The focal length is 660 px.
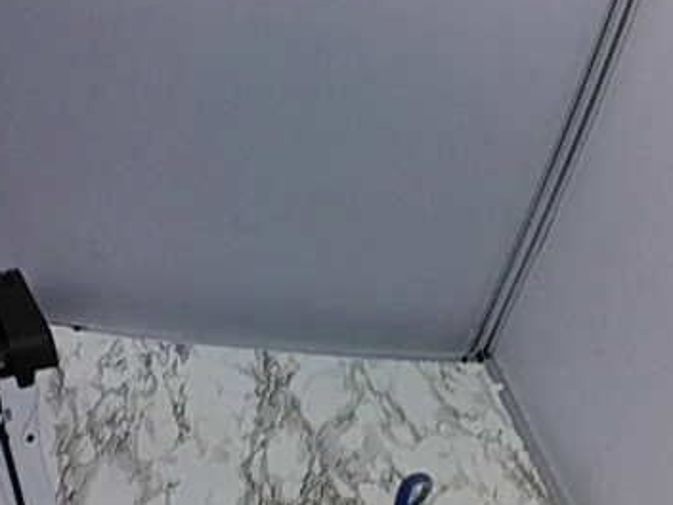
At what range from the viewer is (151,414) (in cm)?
78.5

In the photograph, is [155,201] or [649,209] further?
[155,201]

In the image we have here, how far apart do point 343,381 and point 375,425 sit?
0.295 ft

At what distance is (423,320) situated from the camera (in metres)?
1.059

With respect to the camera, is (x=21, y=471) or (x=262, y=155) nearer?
(x=21, y=471)

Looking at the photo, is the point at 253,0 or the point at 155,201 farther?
the point at 155,201

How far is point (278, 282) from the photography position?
3.184ft

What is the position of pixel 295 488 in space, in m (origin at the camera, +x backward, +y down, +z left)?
(-0.741, 0.276, 0.051)

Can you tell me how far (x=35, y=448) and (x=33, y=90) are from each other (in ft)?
1.727

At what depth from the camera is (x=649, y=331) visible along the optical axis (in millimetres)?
717

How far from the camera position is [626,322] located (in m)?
0.761

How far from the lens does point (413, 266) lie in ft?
3.272

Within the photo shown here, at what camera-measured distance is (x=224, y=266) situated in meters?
0.941

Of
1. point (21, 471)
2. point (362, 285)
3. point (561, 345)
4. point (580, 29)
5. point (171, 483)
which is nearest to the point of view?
point (21, 471)

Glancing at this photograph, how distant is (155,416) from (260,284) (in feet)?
0.875

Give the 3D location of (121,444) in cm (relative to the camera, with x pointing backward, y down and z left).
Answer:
(-73.0, 22.6, 25.5)

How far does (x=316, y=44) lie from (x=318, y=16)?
3.7 centimetres

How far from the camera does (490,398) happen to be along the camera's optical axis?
0.969m

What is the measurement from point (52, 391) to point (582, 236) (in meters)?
0.732

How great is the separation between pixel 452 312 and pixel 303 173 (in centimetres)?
36.0

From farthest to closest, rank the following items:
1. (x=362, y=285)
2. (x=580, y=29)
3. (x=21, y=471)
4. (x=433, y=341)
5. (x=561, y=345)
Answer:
1. (x=433, y=341)
2. (x=362, y=285)
3. (x=561, y=345)
4. (x=580, y=29)
5. (x=21, y=471)

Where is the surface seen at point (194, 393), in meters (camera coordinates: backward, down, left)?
(-0.834, 0.182, 0.186)

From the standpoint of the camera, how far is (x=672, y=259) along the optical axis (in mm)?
692
